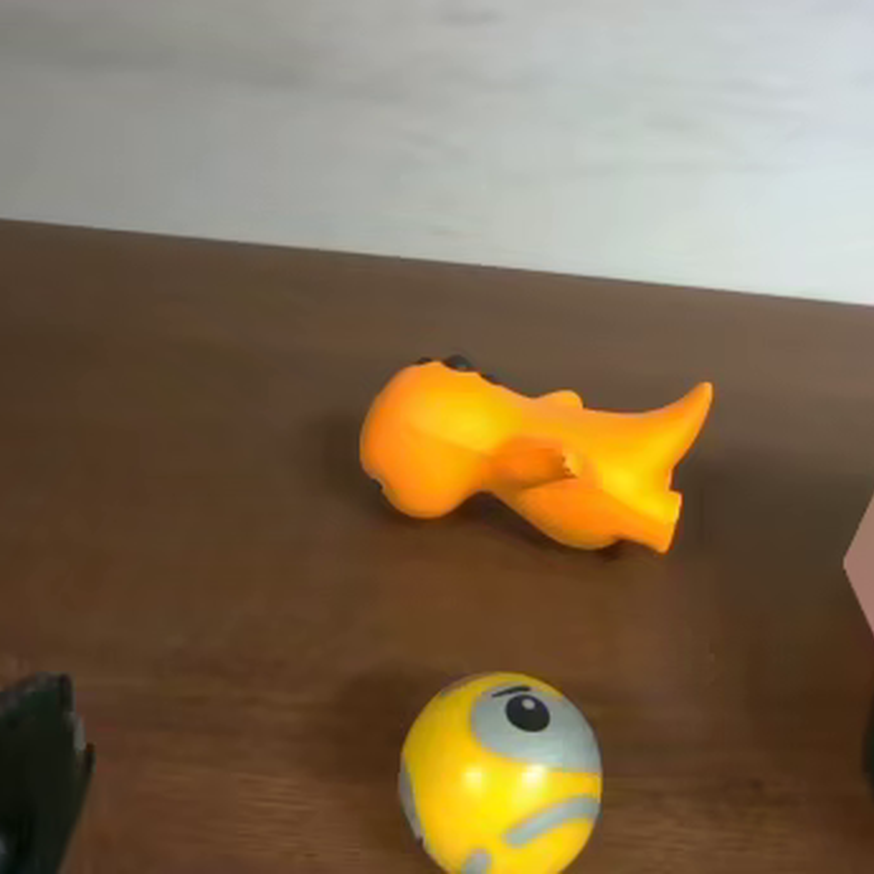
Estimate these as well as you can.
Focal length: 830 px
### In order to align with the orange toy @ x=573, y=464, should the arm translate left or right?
Looks like right.

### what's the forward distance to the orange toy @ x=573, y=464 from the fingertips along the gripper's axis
The orange toy @ x=573, y=464 is 21.0 centimetres ahead.

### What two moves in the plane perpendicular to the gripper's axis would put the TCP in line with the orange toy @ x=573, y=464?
In gripper coordinates, pointing the fingers straight at the orange toy @ x=573, y=464 calls for a shift of 3.4 centimetres to the right and 8.5 centimetres down.

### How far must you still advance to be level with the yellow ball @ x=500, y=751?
About 8.8 centimetres along the axis.

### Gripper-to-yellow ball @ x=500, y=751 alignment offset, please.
Adjust 0.5 centimetres to the right and 10.4 centimetres down.

